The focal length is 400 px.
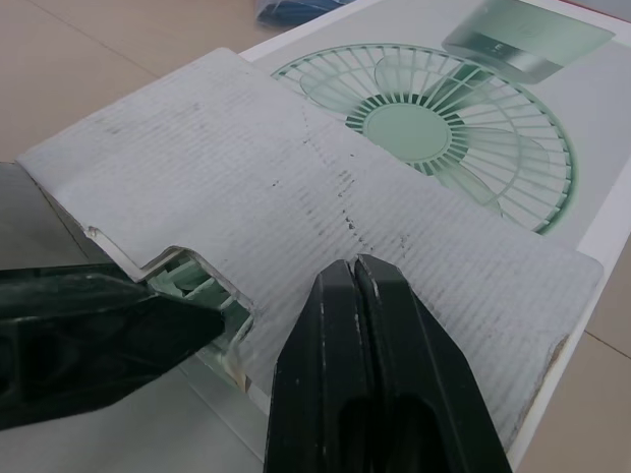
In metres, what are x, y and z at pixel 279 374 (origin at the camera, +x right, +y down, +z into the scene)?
(-0.006, 0.023, 0.066)

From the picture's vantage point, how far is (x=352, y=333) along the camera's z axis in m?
0.070

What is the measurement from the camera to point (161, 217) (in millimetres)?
111

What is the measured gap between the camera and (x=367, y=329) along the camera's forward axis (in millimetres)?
73

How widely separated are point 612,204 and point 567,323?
50 mm

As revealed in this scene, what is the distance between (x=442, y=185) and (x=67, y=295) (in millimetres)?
101

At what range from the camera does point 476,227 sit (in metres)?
0.112

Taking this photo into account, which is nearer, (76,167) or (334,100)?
(76,167)

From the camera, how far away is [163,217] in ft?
0.363

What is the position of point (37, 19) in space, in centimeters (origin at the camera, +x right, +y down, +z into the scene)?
(-25.3, -19.7, 35.9)

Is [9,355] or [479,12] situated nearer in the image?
[9,355]

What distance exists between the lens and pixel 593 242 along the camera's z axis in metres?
0.110

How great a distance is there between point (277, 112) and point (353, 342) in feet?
0.318

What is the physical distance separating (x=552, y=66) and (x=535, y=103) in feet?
0.104

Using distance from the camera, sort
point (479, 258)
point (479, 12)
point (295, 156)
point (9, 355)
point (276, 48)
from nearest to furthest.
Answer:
1. point (9, 355)
2. point (479, 258)
3. point (295, 156)
4. point (276, 48)
5. point (479, 12)

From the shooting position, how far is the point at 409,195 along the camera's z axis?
0.118 metres

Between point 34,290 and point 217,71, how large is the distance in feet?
0.355

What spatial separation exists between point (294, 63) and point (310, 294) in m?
0.109

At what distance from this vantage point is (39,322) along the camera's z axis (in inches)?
2.60

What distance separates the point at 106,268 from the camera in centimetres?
10.5

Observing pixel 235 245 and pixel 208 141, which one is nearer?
pixel 235 245

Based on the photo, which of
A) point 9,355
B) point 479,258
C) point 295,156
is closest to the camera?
point 9,355

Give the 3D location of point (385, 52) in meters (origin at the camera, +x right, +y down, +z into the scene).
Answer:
(0.029, -0.078, 0.168)
